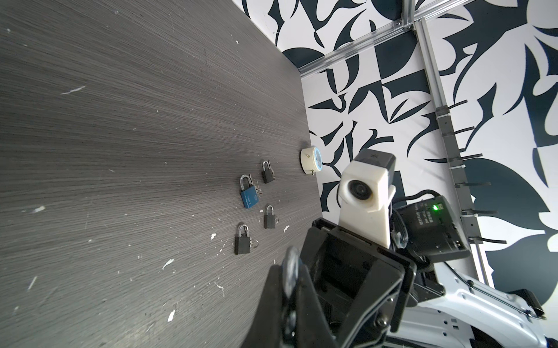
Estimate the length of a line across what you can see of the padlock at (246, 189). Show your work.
True span: about 6.4 cm
Edges: (242, 175), (252, 205)
Span in pixels = sqrt((252 - 242)^2 + (205 - 175)^2) = 32 px
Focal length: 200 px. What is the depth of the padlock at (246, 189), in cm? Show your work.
Distance from the camera = focal length * true span / span in pixels = 200 * 6.4 / 32 = 40.0 cm
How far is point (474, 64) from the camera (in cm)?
60.5
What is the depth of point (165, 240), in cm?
26.0
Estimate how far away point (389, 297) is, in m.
0.147
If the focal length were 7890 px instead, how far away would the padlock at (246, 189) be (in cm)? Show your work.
Distance from the camera = focal length * true span / span in pixels = 7890 * 6.4 / 32 = 1578.0 cm
